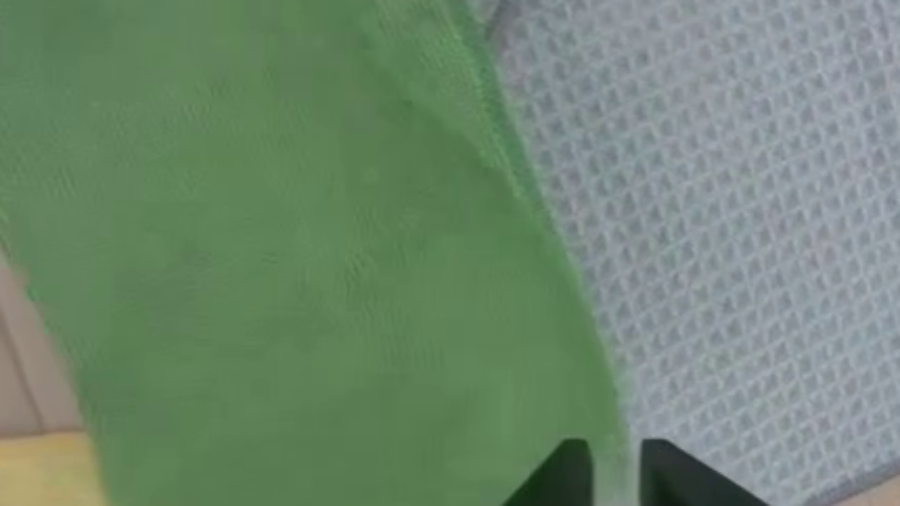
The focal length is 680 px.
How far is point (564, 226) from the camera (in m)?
0.21
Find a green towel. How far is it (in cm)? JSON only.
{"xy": [237, 151], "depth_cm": 19.9}
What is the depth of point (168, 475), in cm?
20.4
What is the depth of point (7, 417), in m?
0.20
